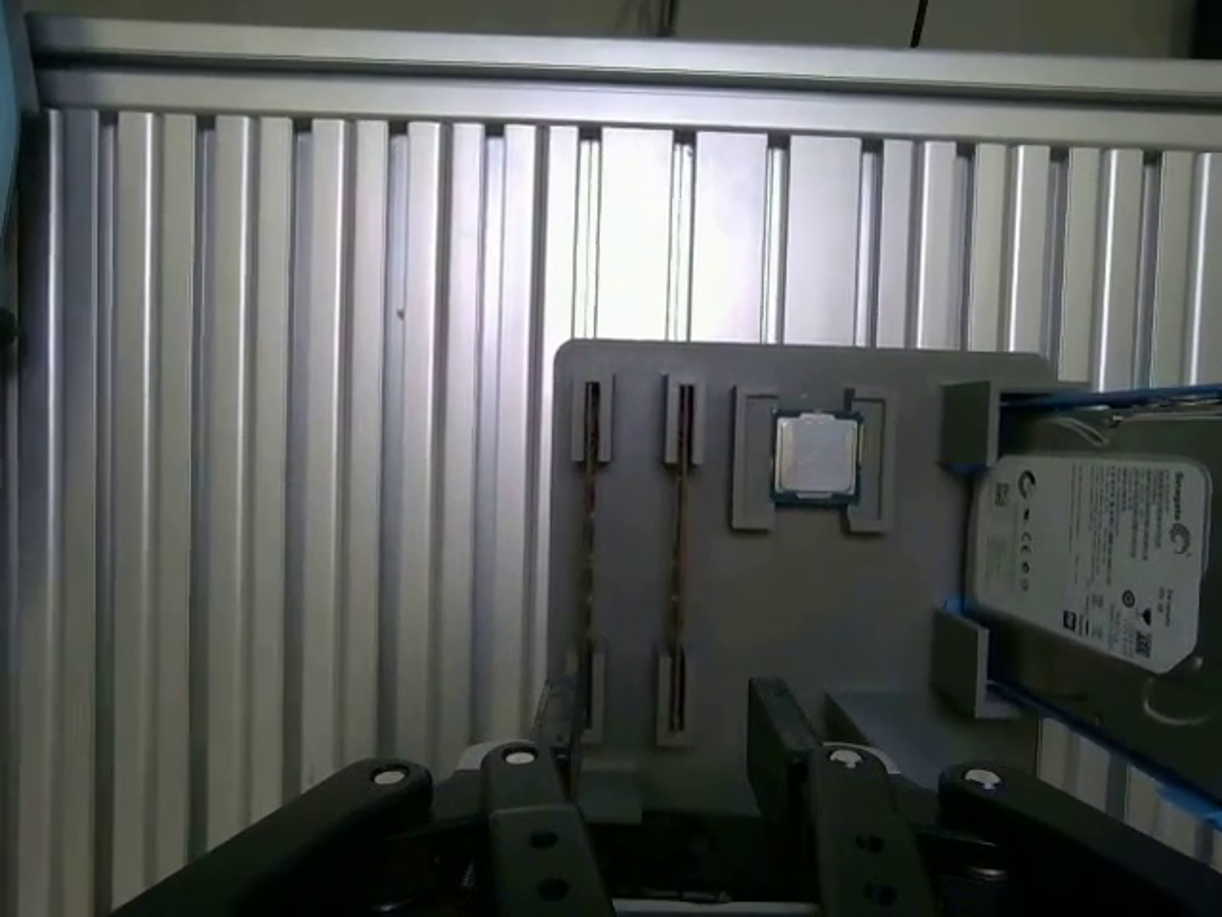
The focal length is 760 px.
What's the square silver processor chip's width? Answer in metres. Digits only. Answer: 0.033
How far from the grey moulded fixture block at pixel [753, 511] is the square silver processor chip at pixel [816, 444]? Answer in metres. Digits only. Answer: 0.036
distance from camera to the grey moulded fixture block at pixel [753, 511]? Answer in metres. Digits only. Answer: 0.303
